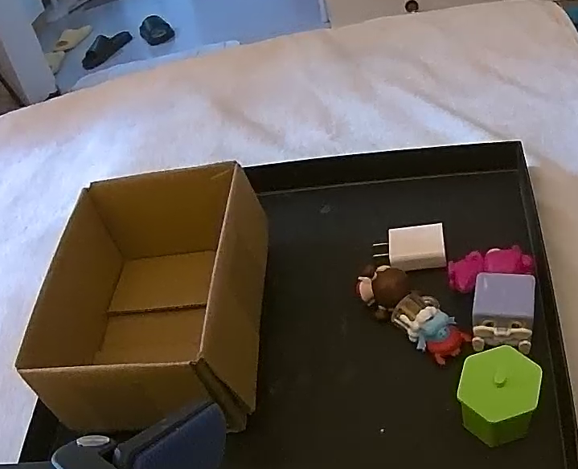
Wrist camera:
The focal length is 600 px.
depth at pixel [166, 122] = 83.2 cm
depth at pixel [125, 293] = 55.8 cm
depth at pixel [190, 30] = 243.9 cm
depth at pixel [113, 409] = 40.8 cm
depth at pixel [120, 361] = 50.2 cm
depth at pixel [119, 275] = 57.5 cm
pixel [45, 201] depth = 77.1 cm
